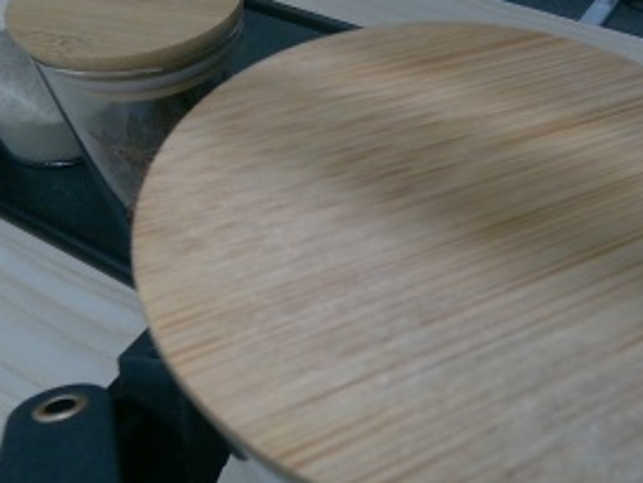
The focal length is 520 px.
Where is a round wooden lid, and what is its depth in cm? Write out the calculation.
Pixel: (92, 22)
Edges: (8, 23), (235, 23)
Size in pixels = 235 - 8 = 227 px
True size ~ 6.4 cm
Depth = focal length * true size / size in pixels = 520 * 6.4 / 227 = 14.7 cm
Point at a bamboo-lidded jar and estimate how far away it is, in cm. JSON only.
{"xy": [127, 37], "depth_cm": 14.3}
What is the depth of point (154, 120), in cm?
16.0
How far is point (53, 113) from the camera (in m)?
0.212
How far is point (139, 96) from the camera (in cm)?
15.1
